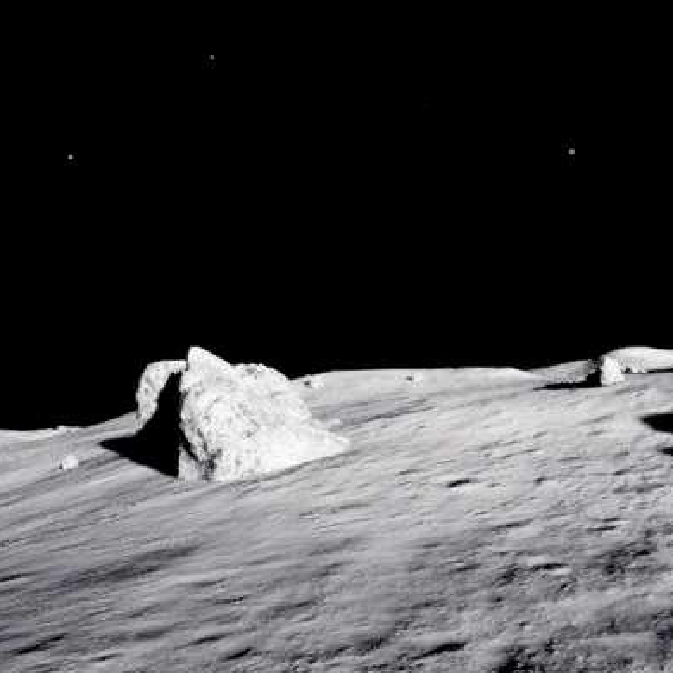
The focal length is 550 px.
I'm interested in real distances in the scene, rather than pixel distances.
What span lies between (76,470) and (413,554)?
3803 cm

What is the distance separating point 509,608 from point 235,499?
1522 cm

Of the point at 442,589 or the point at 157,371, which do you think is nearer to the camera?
the point at 442,589

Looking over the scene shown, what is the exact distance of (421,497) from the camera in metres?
19.8

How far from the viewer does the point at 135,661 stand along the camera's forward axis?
9157mm

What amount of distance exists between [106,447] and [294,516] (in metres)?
41.3

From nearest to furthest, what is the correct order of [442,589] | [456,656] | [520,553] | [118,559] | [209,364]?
[456,656] < [442,589] < [520,553] < [118,559] < [209,364]

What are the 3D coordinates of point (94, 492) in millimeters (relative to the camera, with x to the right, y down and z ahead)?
(-13828, 9001, 32380)

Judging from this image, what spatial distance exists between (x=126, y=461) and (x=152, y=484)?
40.3 ft

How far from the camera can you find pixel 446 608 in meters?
10.3

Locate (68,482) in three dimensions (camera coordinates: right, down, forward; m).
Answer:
(-18.66, 10.25, 39.51)

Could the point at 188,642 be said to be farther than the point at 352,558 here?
No

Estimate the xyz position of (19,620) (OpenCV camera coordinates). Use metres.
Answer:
(-6.69, 6.04, 12.13)

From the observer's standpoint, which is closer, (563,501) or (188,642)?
(188,642)

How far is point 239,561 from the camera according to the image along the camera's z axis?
48.0 feet

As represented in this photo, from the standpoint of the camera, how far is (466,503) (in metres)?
18.5

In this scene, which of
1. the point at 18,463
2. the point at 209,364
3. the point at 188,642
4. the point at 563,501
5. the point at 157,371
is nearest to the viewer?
the point at 188,642

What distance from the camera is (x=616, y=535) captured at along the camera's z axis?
46.2 feet

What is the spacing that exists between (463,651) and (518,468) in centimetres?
1507

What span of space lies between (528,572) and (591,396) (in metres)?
24.4

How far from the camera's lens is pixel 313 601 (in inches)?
442

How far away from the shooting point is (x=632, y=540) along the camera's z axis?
13.6 metres

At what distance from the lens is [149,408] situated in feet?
134
